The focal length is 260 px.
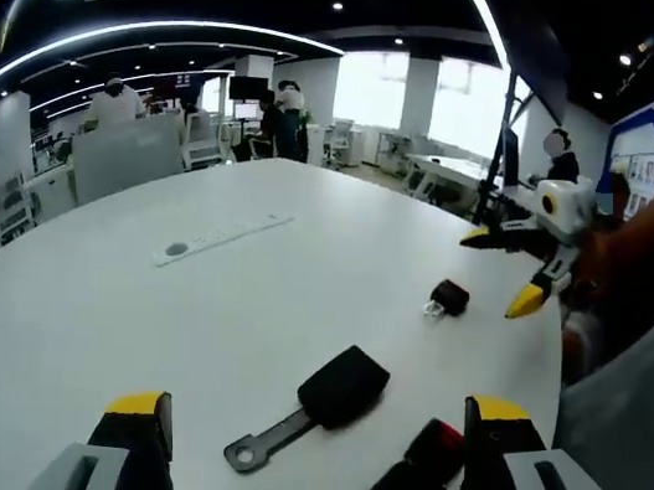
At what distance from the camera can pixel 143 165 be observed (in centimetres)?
75.9

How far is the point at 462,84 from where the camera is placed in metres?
3.58

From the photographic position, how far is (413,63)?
3.93 meters

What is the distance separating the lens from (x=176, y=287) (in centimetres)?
30.8

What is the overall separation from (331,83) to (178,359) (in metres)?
6.15

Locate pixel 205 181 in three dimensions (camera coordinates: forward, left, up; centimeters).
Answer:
(70.4, 35.5, 19.4)

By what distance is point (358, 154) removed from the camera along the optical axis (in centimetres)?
483.2

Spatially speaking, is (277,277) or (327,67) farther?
(327,67)

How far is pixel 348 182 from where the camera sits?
2.784ft

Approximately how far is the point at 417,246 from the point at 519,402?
0.35 m

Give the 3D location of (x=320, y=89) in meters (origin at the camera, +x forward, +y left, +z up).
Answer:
(5.319, 0.098, 3.596)

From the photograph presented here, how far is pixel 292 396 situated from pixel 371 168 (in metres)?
4.91

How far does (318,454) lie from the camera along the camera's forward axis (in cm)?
16.3

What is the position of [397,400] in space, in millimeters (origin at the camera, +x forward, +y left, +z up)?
(217, -71, -149)

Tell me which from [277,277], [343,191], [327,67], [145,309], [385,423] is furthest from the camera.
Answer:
[327,67]

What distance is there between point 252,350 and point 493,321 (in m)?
0.34

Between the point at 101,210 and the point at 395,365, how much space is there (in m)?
0.73

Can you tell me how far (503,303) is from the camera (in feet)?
1.23

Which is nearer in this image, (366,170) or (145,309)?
(145,309)

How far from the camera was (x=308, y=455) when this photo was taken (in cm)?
16.1

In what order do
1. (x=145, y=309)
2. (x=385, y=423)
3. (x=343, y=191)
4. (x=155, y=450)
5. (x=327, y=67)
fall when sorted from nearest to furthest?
(x=155, y=450) < (x=385, y=423) < (x=145, y=309) < (x=343, y=191) < (x=327, y=67)

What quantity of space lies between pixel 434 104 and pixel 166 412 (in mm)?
5191

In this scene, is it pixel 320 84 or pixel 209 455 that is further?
pixel 320 84
